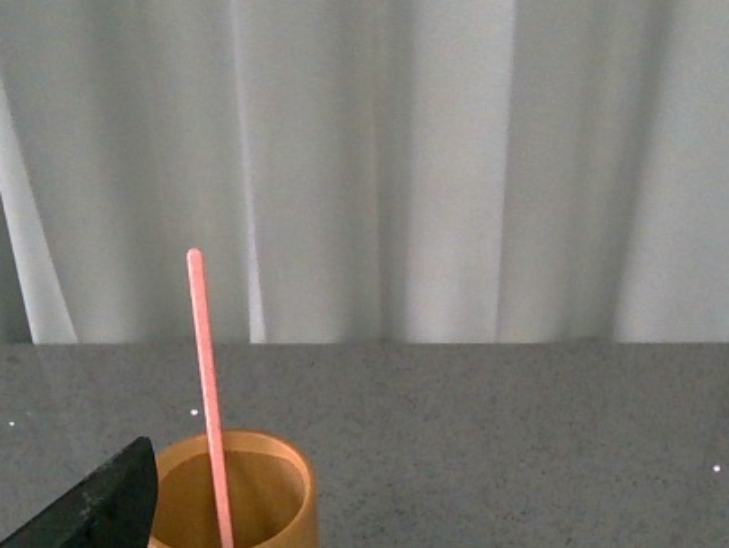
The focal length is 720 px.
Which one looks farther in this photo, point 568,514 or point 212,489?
point 568,514

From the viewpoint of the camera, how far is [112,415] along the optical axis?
570mm

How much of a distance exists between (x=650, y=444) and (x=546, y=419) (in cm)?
7.9

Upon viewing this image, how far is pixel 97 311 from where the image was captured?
64.8 cm

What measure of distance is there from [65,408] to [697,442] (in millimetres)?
497

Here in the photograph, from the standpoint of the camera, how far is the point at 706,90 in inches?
21.62

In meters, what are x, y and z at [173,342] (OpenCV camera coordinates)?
(-0.176, 0.063, 0.659)

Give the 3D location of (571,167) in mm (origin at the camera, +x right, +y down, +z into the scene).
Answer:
(170, -87, 585)

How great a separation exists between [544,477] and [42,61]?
472mm

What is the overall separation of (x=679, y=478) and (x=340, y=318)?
1.017ft

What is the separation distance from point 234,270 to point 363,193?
0.455ft

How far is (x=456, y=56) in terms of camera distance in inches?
21.19

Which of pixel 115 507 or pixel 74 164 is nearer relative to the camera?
pixel 115 507

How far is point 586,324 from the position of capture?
669 mm

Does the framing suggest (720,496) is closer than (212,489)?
No

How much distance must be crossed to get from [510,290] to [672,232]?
14.6 cm

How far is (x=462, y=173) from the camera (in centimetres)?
57.9

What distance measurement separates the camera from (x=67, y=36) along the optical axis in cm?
52.9

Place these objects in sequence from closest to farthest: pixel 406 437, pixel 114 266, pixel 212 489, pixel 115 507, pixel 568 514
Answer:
pixel 115 507 < pixel 212 489 < pixel 568 514 < pixel 406 437 < pixel 114 266

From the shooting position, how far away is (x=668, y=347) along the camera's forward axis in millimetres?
640

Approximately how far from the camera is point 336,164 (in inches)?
22.79

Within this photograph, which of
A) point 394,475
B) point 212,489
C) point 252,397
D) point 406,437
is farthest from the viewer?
point 252,397

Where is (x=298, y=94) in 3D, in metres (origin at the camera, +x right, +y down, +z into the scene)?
(-0.049, -0.135, 0.544)
